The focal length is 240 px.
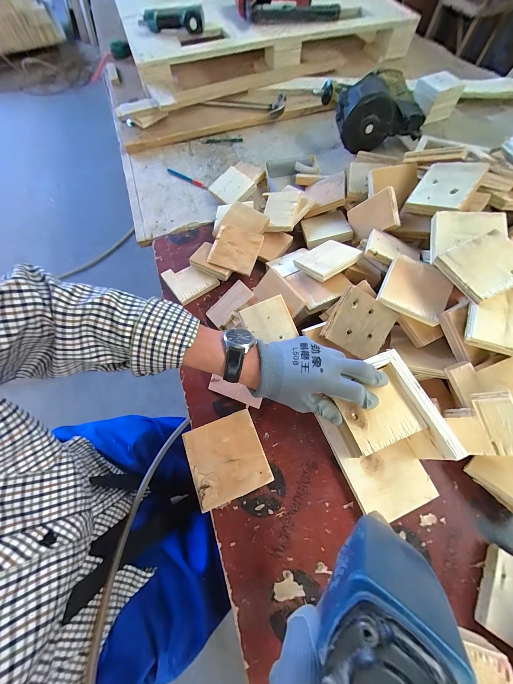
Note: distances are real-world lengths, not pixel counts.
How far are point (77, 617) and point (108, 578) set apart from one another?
0.045 m

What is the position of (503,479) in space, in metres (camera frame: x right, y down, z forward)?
(0.317, 0.177, 0.313)

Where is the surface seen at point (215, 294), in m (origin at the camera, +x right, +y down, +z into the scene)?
(-0.081, -0.094, 0.480)

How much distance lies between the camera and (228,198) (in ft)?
1.925

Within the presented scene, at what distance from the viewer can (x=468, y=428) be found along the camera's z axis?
0.319 metres

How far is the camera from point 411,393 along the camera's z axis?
31.1cm

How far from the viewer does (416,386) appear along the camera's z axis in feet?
1.013

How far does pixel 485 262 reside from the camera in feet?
1.064

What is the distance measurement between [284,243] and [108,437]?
0.511 meters

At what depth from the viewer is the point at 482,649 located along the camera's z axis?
0.252 metres

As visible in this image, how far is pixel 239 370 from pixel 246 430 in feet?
0.259

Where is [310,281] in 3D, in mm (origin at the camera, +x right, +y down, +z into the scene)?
(96, -108, 434)

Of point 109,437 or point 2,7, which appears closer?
point 109,437

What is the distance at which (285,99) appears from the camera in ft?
2.404

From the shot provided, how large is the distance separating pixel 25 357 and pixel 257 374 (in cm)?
26.5

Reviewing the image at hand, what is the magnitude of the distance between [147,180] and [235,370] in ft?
2.125

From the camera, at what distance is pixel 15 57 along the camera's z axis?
144.9 centimetres

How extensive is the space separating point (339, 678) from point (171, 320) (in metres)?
0.288

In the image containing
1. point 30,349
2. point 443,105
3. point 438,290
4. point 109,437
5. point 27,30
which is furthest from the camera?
point 27,30

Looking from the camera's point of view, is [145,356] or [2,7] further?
[2,7]

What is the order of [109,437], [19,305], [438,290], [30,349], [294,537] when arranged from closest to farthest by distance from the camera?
1. [19,305]
2. [30,349]
3. [294,537]
4. [438,290]
5. [109,437]

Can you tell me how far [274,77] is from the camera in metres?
0.735

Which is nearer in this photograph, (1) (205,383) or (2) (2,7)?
(1) (205,383)
